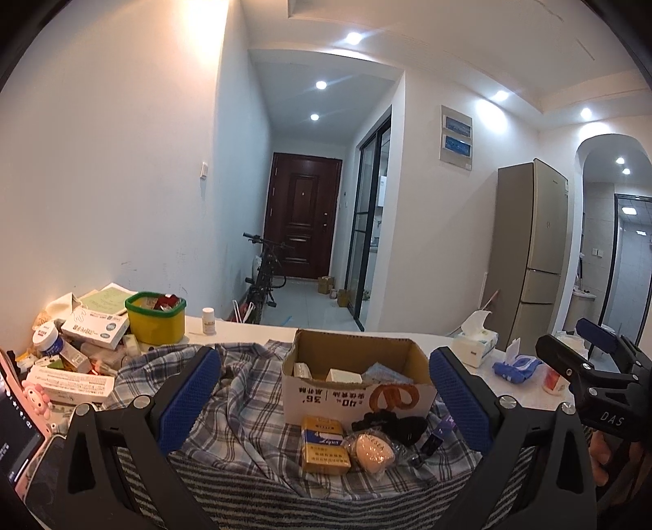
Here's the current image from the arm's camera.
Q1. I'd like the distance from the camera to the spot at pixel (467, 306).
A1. 187 centimetres

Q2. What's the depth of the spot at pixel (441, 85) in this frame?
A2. 147 centimetres

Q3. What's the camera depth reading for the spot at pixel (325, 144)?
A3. 392 centimetres

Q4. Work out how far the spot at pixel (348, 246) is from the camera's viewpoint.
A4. 345 centimetres

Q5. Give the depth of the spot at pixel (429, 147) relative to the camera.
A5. 158 centimetres

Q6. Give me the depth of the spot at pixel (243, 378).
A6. 35 centimetres

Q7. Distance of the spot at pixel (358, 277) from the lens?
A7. 288 centimetres

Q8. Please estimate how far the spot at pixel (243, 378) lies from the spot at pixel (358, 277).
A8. 258 centimetres

